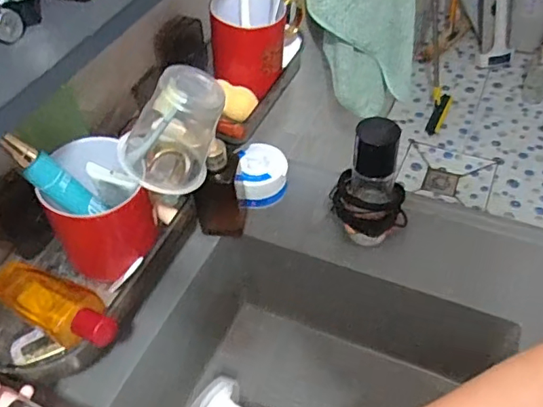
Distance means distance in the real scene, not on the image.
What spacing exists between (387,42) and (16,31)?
718mm

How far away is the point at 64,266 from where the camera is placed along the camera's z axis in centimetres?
46.2

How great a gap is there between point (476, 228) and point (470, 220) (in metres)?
0.012

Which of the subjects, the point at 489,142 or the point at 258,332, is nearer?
the point at 258,332

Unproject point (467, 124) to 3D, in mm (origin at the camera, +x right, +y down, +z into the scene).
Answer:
(649, -261, 1745)

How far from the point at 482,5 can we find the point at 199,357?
1751mm

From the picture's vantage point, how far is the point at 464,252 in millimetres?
540

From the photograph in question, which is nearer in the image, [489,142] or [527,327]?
[527,327]

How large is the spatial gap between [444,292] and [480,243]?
0.071 m

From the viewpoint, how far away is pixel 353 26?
88.1 cm

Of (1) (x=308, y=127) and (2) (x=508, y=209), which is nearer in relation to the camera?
(2) (x=508, y=209)

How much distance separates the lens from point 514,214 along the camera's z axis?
150.9 centimetres

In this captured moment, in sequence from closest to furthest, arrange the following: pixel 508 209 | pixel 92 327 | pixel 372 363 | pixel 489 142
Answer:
pixel 92 327 → pixel 372 363 → pixel 508 209 → pixel 489 142

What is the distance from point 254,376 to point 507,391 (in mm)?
331

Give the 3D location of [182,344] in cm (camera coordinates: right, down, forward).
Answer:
(-10.1, 16.2, 62.1)

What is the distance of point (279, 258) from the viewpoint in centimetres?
58.4

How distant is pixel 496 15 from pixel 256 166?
1536 millimetres

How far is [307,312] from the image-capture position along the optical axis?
2.037 ft

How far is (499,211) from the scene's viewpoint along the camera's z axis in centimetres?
154.3

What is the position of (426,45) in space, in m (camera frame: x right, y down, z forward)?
(0.567, -0.579, 1.939)

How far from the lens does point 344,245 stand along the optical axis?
0.566 metres

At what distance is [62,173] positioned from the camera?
38.4 cm

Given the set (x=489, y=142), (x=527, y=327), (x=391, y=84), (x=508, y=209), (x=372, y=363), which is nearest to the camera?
(x=527, y=327)
